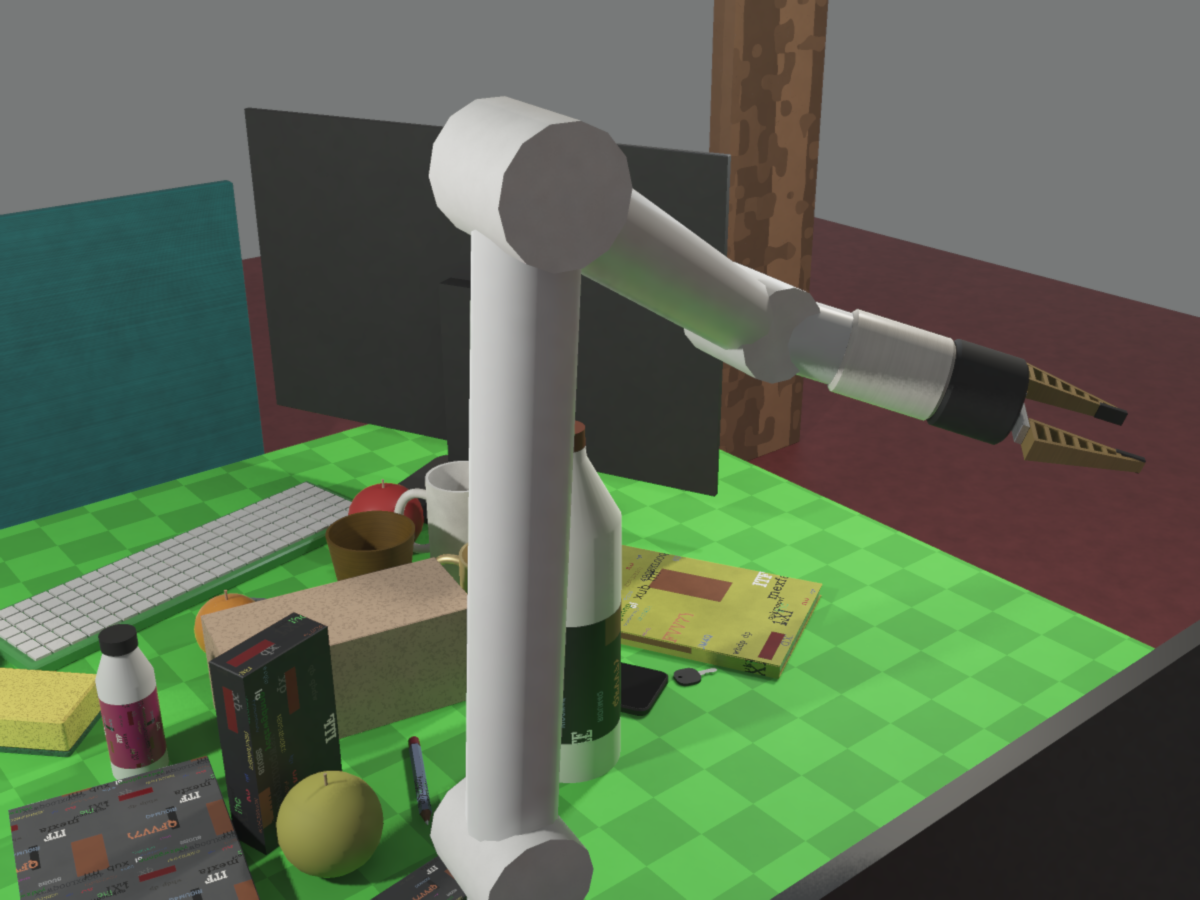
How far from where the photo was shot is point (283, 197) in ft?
5.182

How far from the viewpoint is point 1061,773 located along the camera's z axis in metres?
1.018

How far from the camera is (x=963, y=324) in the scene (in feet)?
16.664

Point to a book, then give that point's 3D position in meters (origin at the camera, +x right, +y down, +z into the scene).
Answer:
(713,611), at (0.116, 0.165, 1.355)

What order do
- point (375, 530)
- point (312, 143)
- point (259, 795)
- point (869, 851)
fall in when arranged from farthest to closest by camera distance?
point (312, 143) > point (375, 530) > point (259, 795) > point (869, 851)

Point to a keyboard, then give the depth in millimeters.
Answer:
(167, 577), 1416 millimeters

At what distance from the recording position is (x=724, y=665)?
1.289 meters

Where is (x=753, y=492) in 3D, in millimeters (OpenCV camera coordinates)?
(190, 53, 1639)

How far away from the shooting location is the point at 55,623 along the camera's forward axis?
1332 mm

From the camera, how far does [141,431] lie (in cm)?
328.0

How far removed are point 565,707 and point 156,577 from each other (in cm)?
55.3

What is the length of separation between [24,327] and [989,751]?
8.330ft

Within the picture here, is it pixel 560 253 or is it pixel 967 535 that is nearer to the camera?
pixel 560 253

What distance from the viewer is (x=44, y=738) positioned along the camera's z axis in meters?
1.156

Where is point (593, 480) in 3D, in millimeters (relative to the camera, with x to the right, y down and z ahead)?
(-5, 24, 1048)

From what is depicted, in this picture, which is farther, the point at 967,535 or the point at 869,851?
the point at 967,535

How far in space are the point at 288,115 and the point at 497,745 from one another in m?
1.002

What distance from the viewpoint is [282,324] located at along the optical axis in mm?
1655

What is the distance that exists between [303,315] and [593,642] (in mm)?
737
